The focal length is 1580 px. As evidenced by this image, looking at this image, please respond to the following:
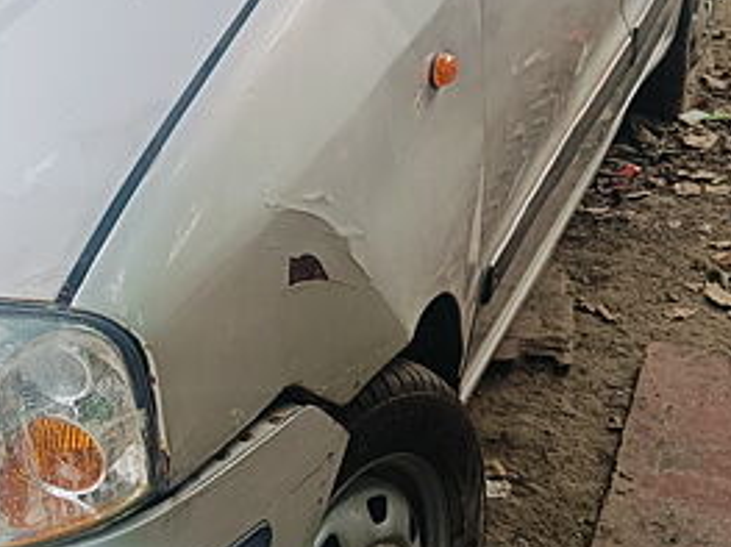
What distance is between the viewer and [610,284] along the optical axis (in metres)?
3.63

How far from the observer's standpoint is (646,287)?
3.62 metres

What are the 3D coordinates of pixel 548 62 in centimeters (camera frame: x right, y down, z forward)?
(30, -35, 266)

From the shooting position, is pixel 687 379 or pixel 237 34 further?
pixel 687 379

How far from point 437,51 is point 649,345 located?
1.45 metres

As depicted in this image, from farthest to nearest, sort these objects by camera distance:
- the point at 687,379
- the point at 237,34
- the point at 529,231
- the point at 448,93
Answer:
the point at 687,379
the point at 529,231
the point at 448,93
the point at 237,34

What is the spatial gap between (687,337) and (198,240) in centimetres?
202

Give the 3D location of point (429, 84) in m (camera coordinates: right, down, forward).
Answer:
(0.08, -0.25, 2.08)

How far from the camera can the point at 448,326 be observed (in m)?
2.29

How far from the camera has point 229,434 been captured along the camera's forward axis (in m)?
1.63

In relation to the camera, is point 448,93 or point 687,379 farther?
point 687,379

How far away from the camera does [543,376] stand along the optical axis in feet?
10.8

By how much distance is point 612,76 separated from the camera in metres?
3.23

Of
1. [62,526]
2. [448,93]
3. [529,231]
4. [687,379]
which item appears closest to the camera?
[62,526]

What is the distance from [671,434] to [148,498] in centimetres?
174

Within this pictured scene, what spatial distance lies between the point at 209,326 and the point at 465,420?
2.37 feet

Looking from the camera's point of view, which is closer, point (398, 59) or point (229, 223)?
point (229, 223)

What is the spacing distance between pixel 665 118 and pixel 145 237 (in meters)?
2.97

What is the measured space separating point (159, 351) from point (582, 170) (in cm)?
177

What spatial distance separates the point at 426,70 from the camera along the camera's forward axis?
206cm

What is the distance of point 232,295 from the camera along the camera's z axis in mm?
1626

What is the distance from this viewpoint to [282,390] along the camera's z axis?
1724mm

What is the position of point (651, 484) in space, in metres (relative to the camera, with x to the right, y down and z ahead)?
(0.50, 0.37, 2.95)
